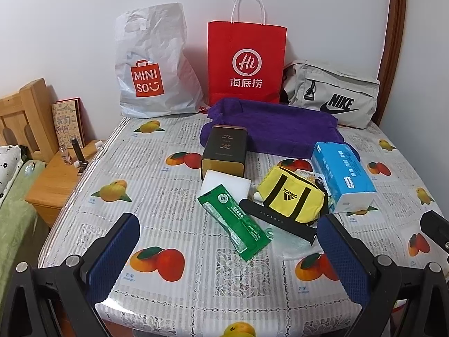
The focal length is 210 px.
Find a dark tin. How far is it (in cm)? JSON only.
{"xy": [226, 153], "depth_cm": 38.7}
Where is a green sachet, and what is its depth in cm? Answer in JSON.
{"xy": [234, 227], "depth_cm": 31.2}
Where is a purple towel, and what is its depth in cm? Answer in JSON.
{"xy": [274, 127], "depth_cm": 58.8}
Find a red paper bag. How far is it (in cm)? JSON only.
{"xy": [245, 63], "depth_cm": 57.9}
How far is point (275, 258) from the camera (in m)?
0.287
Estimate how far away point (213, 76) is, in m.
0.606
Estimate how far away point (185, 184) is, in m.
0.404
